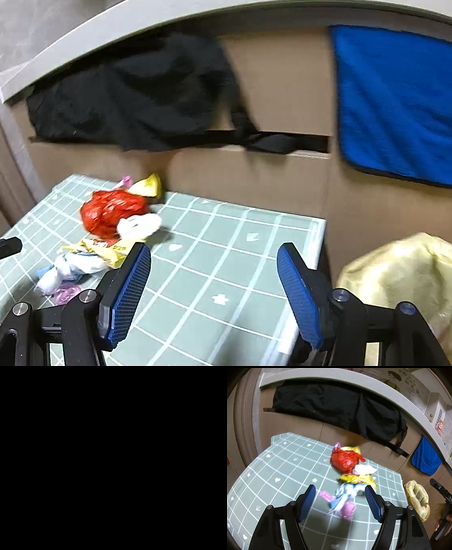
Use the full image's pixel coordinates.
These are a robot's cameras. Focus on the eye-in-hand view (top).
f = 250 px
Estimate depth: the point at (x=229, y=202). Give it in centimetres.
39.3 centimetres
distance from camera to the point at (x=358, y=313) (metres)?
0.064 metres
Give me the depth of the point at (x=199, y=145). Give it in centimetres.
36.6 centimetres
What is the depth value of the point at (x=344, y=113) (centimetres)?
24.0 centimetres
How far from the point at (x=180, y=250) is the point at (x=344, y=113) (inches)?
10.5 inches
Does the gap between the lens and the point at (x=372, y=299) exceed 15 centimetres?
yes
